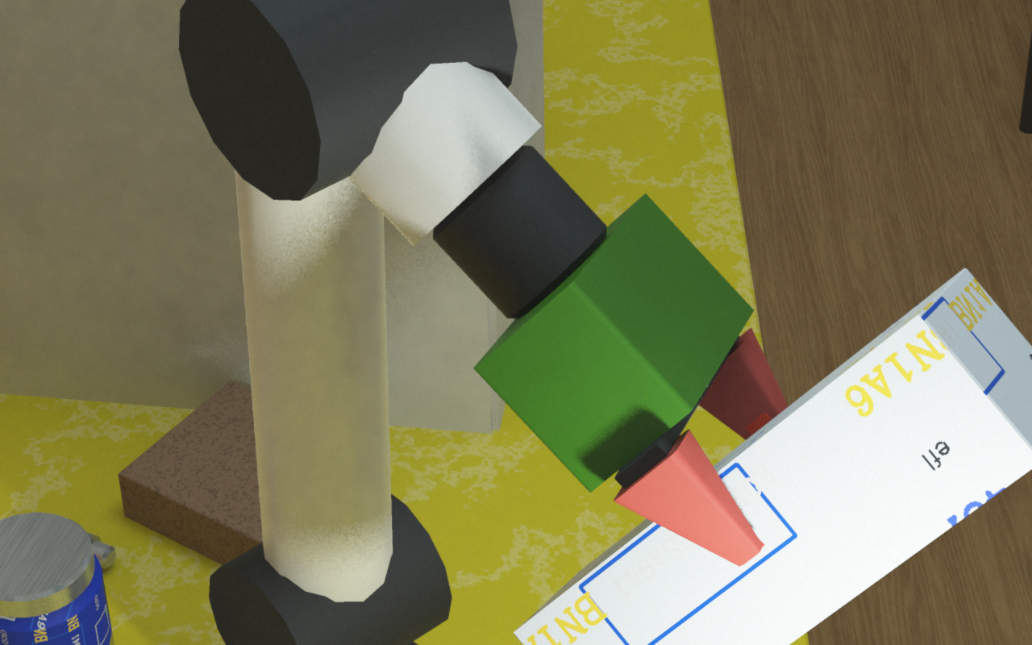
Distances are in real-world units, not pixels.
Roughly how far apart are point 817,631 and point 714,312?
1823mm

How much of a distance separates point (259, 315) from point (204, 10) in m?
0.254

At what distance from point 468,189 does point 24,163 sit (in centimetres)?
62.8

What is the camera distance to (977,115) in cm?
349.3

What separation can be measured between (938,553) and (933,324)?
1988mm

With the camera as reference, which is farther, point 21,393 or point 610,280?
point 21,393

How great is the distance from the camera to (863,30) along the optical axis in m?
3.682

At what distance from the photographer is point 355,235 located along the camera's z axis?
107.5 centimetres

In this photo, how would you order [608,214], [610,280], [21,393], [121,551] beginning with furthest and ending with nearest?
[608,214] → [21,393] → [121,551] → [610,280]

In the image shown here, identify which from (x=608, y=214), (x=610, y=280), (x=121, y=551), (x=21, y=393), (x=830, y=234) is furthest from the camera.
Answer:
(x=830, y=234)

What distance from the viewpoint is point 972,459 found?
0.848 m

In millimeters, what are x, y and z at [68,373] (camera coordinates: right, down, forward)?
(-281, 32, 1538)

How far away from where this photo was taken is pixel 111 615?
139.8cm

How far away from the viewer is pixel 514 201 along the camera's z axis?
88.4 centimetres

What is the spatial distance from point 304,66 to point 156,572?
0.639m

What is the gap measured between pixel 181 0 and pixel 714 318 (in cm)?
53.9

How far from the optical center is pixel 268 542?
3.962 feet

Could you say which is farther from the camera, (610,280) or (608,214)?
(608,214)

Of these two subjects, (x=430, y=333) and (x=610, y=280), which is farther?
(x=430, y=333)

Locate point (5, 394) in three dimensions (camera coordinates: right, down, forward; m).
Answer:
(-0.325, 0.046, 1.556)

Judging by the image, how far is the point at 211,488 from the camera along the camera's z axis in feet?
4.687

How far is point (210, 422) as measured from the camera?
4.841 ft

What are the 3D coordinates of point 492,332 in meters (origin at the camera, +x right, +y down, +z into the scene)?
(-0.014, 0.006, 1.472)
